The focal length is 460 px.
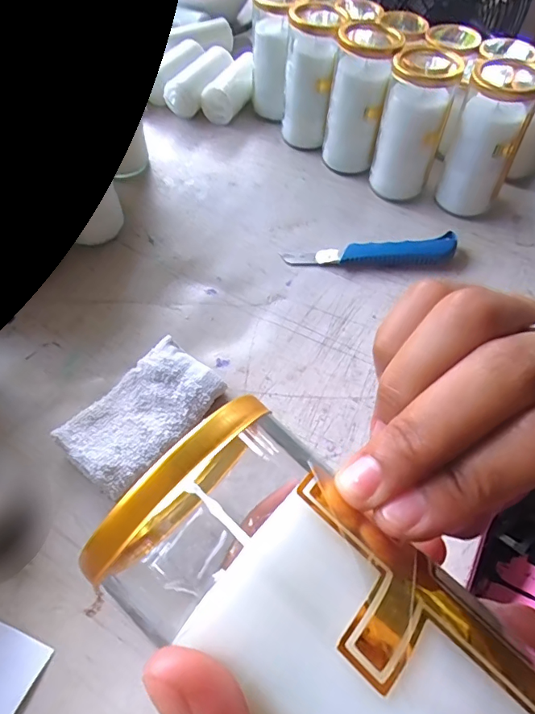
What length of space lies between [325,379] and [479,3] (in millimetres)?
919

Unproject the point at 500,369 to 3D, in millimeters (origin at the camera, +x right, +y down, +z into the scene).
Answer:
(56, 3, 111)

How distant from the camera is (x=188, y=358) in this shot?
389mm

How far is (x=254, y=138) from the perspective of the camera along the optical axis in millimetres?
617

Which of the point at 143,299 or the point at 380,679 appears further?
the point at 143,299

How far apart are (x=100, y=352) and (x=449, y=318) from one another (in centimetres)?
35.7

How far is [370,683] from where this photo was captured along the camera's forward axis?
3.82 inches

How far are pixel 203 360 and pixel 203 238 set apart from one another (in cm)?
16.1

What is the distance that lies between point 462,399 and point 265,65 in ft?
1.979

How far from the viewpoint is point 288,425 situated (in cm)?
38.2

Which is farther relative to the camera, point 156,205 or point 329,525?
point 156,205

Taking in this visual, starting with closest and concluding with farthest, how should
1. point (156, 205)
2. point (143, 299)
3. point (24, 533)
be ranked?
point (24, 533) → point (143, 299) → point (156, 205)

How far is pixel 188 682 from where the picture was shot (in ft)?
0.311

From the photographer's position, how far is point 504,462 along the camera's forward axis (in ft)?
0.361

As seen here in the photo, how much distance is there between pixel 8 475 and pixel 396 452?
331 mm

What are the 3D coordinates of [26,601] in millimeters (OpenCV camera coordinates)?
(-155, 158, 299)

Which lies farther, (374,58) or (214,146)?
(214,146)

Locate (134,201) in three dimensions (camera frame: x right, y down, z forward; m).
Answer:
(-0.151, -0.176, 0.526)

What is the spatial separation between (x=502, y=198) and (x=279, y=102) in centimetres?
30.5

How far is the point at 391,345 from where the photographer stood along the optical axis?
5.49 inches

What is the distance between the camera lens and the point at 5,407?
38.2 cm

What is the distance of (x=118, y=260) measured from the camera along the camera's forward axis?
1.569 ft

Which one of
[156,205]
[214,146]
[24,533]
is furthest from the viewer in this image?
[214,146]
